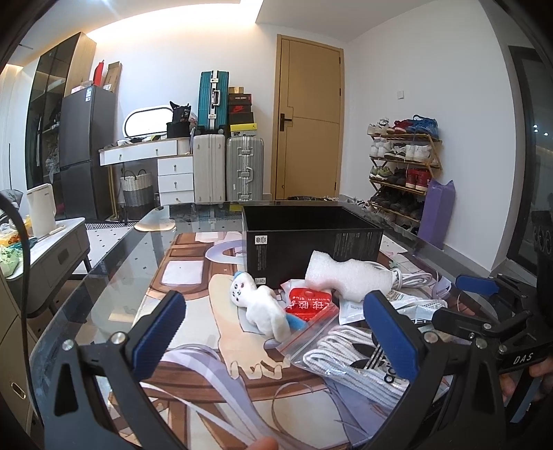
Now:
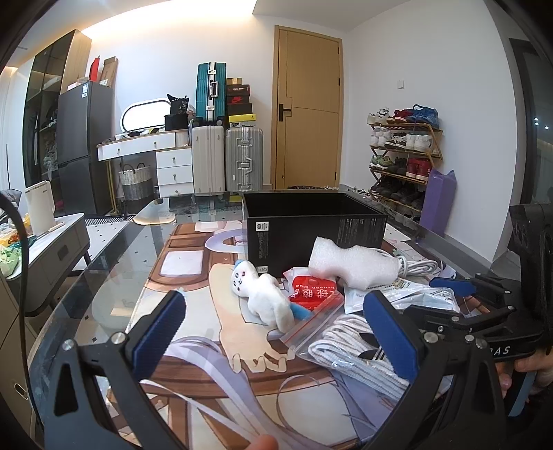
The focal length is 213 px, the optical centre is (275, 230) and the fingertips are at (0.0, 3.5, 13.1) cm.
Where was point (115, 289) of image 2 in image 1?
[115, 295]
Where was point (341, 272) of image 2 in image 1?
[337, 285]
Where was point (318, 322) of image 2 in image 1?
[313, 332]
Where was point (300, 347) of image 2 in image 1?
[295, 355]
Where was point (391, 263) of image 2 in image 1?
[386, 276]
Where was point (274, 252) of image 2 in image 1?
[272, 264]
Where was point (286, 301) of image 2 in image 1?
[282, 312]
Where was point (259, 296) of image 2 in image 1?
[257, 306]
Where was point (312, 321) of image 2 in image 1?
[307, 331]
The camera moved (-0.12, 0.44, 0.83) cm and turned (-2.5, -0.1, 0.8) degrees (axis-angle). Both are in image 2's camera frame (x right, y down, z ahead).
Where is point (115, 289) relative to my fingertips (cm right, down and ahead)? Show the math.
Match in image 1: (115, 295)
Lens distortion: too large to triangulate
Depth ≈ 19.8 cm
Right of the camera ≈ -19.6 cm
Down from the camera ≈ 7.3 cm
From the fingertips = (right, down, depth) - fingertips = (-19.6, 7.3, 19.8) - (0.0, 3.5, 13.1) = (-19.6, 3.8, 6.7) cm
Between the fingers? no
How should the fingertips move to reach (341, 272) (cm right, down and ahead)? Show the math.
Match in image 1: (337, 285)
Lens distortion: small
Corrected for the turn = (337, 285) rotated by (2.5, 0.1, -0.8) degrees = (337, 274)
Parallax in x = 337 - 341 = -4 px, too small to triangulate
Depth ≈ 19.6 cm
Right of the camera ≈ 6.5 cm
Down from the camera ≈ 4.1 cm
From the fingertips = (right, down, depth) - fingertips = (6.5, 4.1, 19.6) - (0.0, 3.5, 13.1) = (6.5, 0.6, 6.5) cm
Between the fingers? no
